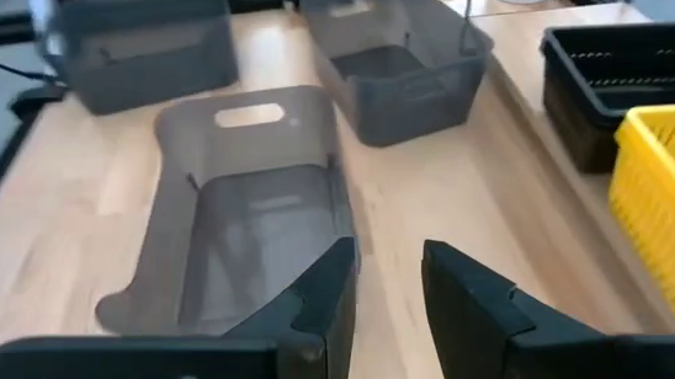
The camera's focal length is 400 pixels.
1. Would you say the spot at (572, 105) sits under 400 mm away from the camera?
Yes
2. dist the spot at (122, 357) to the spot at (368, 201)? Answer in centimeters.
31.6 cm
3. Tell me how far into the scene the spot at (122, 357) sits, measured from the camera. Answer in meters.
0.035 m
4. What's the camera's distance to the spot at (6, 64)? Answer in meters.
0.651 m
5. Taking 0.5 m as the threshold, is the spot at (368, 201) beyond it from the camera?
No
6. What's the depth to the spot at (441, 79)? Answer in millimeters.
346 mm
